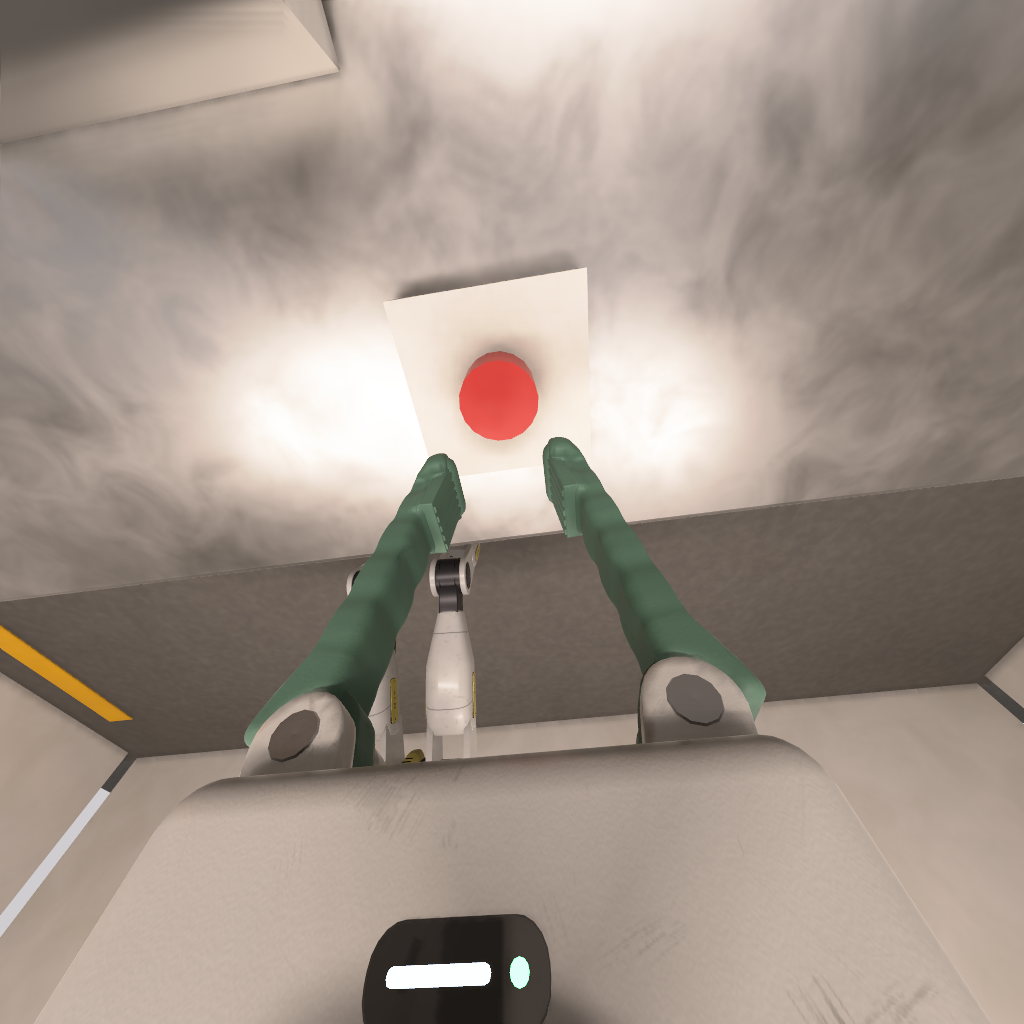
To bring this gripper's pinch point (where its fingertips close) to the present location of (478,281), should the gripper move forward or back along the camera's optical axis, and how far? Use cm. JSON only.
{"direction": "forward", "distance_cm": 5.2}

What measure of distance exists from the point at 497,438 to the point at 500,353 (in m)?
0.051

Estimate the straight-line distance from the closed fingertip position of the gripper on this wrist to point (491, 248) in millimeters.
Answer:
150

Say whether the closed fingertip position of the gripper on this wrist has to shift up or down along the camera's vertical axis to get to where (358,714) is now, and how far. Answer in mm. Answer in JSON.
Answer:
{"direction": "down", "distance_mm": 62}

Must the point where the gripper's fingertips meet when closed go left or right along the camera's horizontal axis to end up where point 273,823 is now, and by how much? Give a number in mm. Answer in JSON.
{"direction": "left", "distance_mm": 28}

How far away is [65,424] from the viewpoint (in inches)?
10.80

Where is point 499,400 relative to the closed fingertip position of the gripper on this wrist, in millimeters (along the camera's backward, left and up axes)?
(-39, 3, 50)

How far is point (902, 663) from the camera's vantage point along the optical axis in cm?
200.8

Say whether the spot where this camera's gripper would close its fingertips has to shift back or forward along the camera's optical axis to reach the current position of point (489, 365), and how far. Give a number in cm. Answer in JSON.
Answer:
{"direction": "forward", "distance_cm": 2.8}

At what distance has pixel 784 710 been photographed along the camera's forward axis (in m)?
2.155

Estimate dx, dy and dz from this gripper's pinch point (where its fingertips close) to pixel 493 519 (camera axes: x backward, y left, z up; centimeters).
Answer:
(-15.4, 1.2, -2.4)

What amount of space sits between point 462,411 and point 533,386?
0.148ft

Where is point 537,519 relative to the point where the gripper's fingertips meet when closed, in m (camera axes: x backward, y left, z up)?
(-0.154, -0.028, -0.024)

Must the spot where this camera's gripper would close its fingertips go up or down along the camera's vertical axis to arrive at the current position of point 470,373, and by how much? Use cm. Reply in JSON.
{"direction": "up", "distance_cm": 6.3}

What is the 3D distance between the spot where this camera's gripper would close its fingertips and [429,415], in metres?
0.104

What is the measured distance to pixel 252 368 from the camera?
0.835ft

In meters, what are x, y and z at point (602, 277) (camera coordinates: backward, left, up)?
(-0.228, -0.057, 0.149)

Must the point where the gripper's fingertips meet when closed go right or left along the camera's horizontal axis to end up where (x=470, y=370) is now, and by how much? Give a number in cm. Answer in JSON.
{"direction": "left", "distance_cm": 2.0}

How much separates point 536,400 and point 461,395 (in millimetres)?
45

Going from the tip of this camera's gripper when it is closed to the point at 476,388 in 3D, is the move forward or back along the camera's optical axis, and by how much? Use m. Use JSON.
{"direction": "forward", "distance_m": 0.035}
